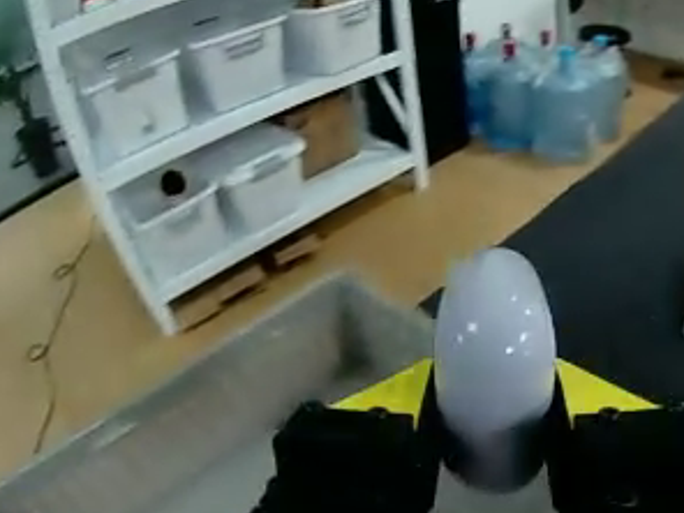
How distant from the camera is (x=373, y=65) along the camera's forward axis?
1.545m

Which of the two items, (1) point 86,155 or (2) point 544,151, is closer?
(1) point 86,155

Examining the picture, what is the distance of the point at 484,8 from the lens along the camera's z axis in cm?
216.2

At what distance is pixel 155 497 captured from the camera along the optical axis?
0.303 m

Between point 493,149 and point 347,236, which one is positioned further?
point 493,149

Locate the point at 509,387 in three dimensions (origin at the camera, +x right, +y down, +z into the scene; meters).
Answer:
(0.031, 0.026, 0.088)

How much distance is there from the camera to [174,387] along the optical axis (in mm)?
303

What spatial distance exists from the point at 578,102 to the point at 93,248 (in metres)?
2.262

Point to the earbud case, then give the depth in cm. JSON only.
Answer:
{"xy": [493, 359], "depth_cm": 8.9}

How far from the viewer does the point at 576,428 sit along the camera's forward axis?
7.9 cm

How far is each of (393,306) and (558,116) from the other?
5.857 feet

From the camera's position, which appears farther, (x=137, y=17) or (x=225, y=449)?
(x=137, y=17)

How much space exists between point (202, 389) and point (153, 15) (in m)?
1.652

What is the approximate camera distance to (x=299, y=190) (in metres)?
1.670

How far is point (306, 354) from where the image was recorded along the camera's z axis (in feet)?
1.122

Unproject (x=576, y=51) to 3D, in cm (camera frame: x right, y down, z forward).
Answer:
(101.4, -91.0, 183.9)

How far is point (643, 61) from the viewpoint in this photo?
8.155 feet

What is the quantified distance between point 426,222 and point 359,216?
27.4 cm
